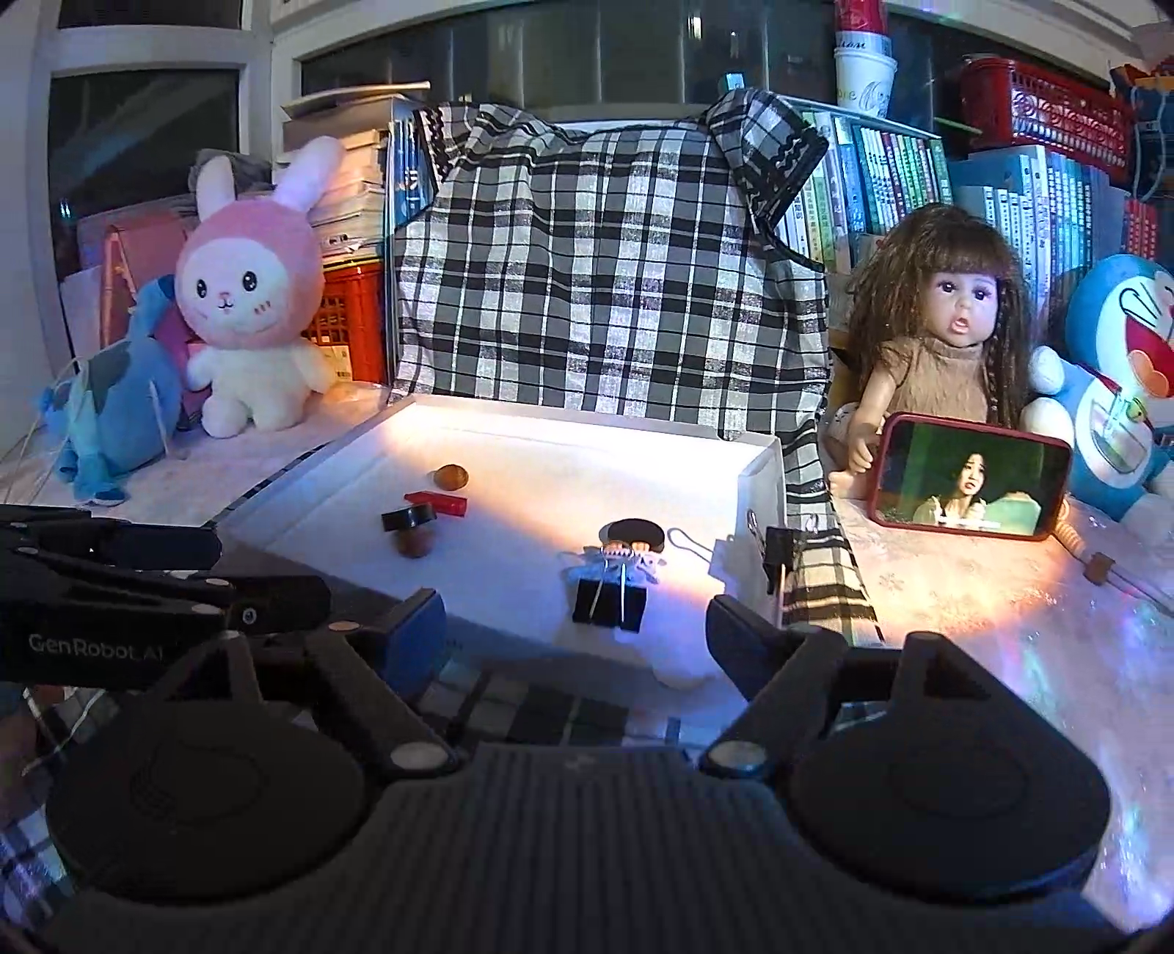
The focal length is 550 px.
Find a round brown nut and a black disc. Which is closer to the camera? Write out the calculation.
Round brown nut: pixel (450, 478), depth ≈ 36.2 cm
Black disc: pixel (629, 531), depth ≈ 31.4 cm
Comparison: 31.4 < 36.2
Closer to the camera: black disc
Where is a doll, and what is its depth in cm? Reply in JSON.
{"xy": [939, 339], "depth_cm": 34.0}
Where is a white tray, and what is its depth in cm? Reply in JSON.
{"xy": [552, 475], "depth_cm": 38.3}
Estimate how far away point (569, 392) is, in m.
0.463
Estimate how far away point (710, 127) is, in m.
0.402
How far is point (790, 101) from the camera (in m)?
0.419
